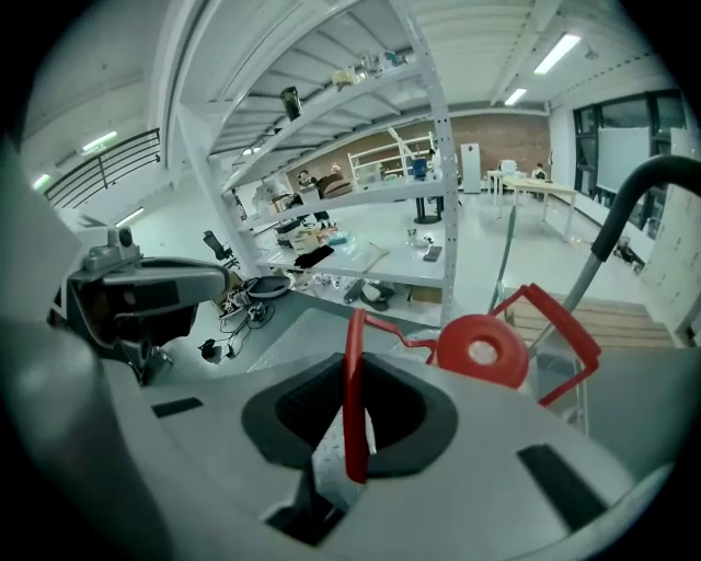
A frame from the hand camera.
The camera's distance to point (223,150) comes out to 1.2 metres.
Between point (312,305) and point (478,148), the one lying at greater depth is point (478,148).
Point (223,150) and point (478,148) sit about 5.6 metres from each other.
From where the picture was taken, point (429,132) is about 3.7 metres away.
Looking at point (439,306) and point (391,224), the camera sits closer to point (439,306).
